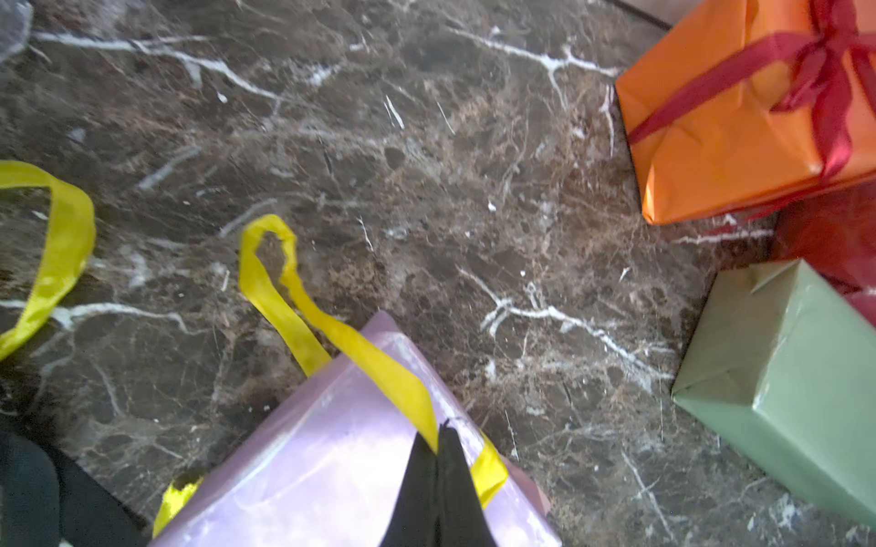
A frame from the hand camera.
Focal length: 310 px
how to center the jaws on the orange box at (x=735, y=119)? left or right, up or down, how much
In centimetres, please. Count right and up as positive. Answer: [20.7, 8.2]
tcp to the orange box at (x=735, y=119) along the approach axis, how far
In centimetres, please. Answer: 16.9
